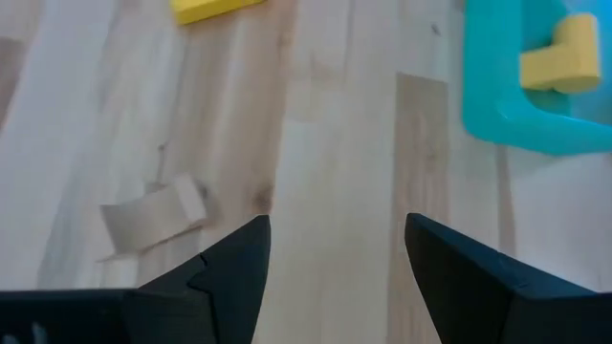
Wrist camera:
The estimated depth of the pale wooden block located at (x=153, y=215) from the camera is 20 centimeters.
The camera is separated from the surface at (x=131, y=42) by 22 centimeters.
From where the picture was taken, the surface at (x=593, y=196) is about 26 centimeters away.
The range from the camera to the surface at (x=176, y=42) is 23 centimeters.
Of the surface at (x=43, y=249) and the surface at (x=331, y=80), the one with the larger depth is the surface at (x=331, y=80).
